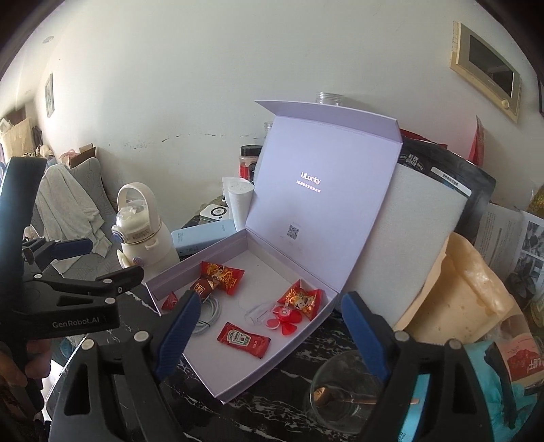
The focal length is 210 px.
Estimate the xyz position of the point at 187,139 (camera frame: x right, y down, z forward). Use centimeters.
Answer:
(-25.8, -29.6, 56.1)

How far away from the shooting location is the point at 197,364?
0.816 ft

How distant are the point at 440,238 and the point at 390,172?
10.4 cm

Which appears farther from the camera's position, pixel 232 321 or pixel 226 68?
pixel 226 68

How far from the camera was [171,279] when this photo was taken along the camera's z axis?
0.333 metres

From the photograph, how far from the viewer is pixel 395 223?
226 millimetres

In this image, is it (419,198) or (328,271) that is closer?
(419,198)

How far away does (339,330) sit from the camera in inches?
11.64

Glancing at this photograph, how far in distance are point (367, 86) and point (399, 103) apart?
0.078 metres

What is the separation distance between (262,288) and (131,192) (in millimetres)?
286

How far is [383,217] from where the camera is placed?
23.4 centimetres

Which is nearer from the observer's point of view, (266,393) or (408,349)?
(408,349)

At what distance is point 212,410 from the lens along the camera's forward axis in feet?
0.649

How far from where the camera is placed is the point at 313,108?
23.1 cm

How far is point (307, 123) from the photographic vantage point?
0.933 ft

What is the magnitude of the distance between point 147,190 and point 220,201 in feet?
1.064

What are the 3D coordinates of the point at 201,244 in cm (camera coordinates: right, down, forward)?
(-14.6, 1.8, 42.3)

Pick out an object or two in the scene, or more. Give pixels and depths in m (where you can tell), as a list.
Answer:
- ketchup sachet (243,339): 0.278 m
- lilac box (238,384): 0.193 m
- dark marbled counter (272,398): 0.217 m
- red plastic flower (287,321): 0.300 m
- white cable (208,318)
- spoon (321,396): 0.193 m
